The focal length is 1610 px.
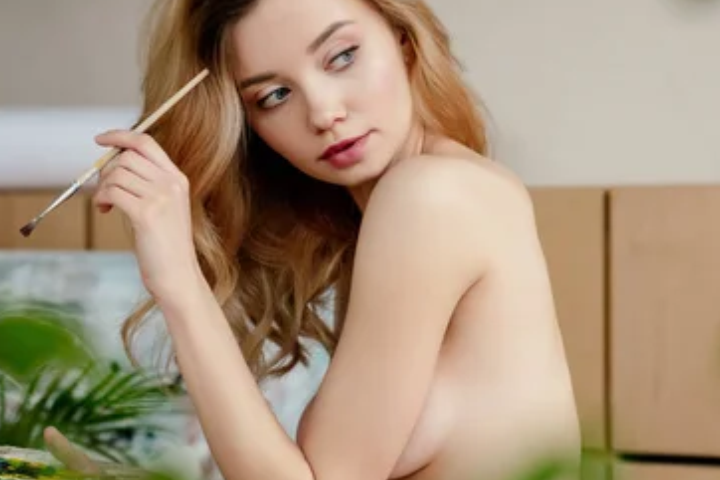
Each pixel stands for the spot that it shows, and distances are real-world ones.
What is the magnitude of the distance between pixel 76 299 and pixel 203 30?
4.49 ft

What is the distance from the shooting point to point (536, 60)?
278 centimetres

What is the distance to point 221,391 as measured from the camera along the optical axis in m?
1.10

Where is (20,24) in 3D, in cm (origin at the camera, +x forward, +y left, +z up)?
(315, 67, 42)

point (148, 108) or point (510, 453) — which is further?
point (148, 108)

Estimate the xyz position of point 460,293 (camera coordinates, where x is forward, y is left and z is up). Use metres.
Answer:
(1.24, -0.08, -0.04)

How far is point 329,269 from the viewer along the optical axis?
1.56 m

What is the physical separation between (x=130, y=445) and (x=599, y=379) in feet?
2.41

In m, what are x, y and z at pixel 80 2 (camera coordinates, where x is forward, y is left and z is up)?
(3.11, 0.54, 0.46)

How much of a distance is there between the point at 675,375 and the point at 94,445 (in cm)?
84

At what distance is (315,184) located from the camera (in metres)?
1.56

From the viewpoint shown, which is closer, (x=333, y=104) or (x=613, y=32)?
(x=333, y=104)

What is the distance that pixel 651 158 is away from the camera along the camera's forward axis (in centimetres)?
272

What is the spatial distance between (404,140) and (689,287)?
1099 mm

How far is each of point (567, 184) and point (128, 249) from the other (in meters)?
0.76

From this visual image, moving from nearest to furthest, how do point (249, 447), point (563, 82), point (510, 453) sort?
point (510, 453) < point (249, 447) < point (563, 82)

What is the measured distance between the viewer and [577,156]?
275cm

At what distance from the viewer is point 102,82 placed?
3084 millimetres

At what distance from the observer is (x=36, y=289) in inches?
105

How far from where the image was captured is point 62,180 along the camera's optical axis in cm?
277

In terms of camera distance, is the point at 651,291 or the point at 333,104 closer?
the point at 333,104

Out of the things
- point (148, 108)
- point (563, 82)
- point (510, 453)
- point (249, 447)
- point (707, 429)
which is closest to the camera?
point (510, 453)

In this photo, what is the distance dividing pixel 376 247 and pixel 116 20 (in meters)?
1.98
